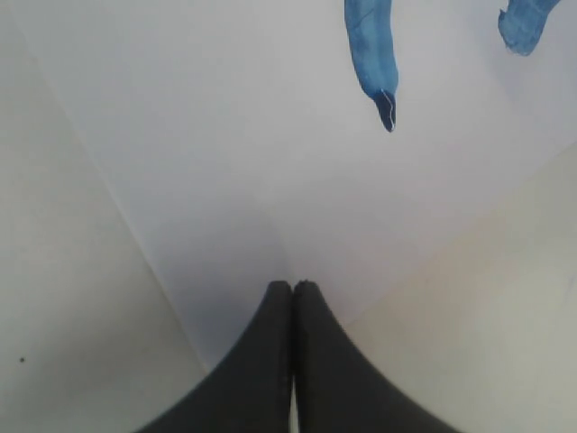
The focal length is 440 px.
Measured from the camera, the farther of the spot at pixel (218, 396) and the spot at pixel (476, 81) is the spot at pixel (476, 81).
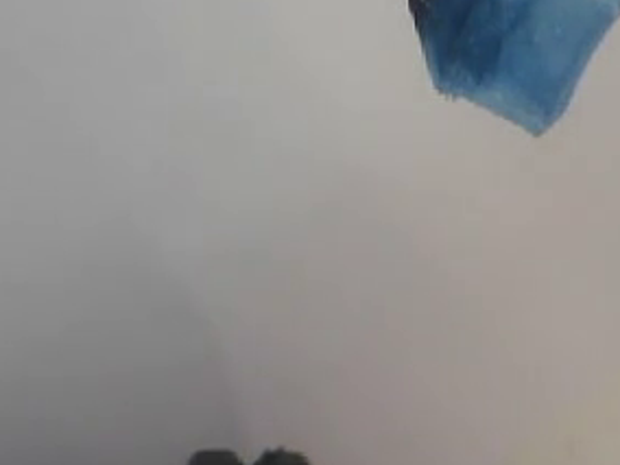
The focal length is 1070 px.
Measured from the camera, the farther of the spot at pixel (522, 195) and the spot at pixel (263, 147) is the spot at pixel (522, 195).
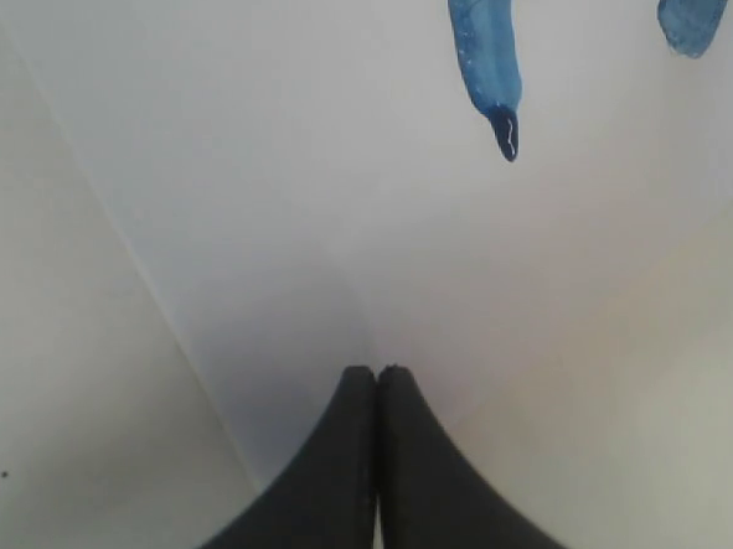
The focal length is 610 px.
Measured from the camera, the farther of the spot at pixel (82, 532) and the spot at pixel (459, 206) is the spot at pixel (459, 206).
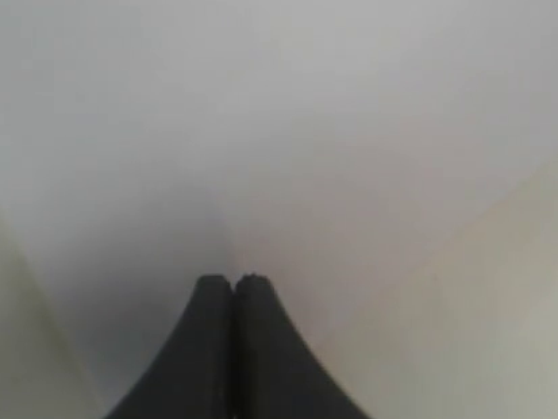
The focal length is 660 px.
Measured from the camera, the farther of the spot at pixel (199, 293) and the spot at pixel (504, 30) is the spot at pixel (504, 30).
